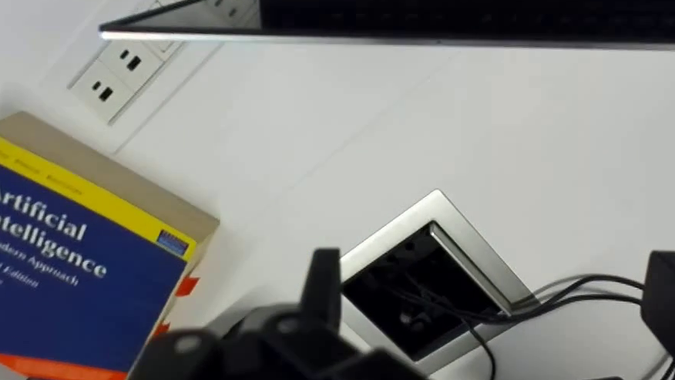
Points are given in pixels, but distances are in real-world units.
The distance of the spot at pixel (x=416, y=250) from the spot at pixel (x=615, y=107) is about 7.7 inches.
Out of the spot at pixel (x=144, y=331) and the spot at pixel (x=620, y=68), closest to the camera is the spot at pixel (x=620, y=68).
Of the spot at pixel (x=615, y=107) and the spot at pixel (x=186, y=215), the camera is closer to the spot at pixel (x=615, y=107).
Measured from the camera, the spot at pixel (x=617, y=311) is 19.2 inches away.
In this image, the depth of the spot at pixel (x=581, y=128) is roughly 16.6 inches.
